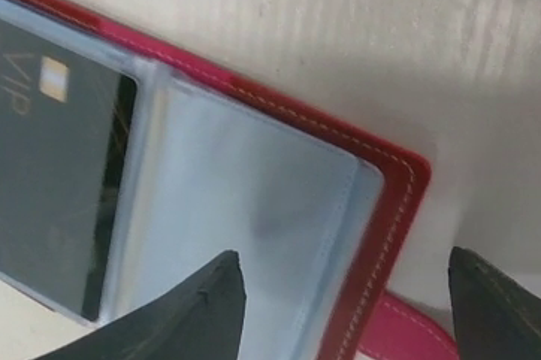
the black card located at (56, 118) separation from fingertips ... 9.7 cm
the red bifold card holder located at (105, 160) lateral offset ... 7.1 cm to the left
TCP to the red bifold card holder located at (105, 160) along tool axis ... 3.3 cm
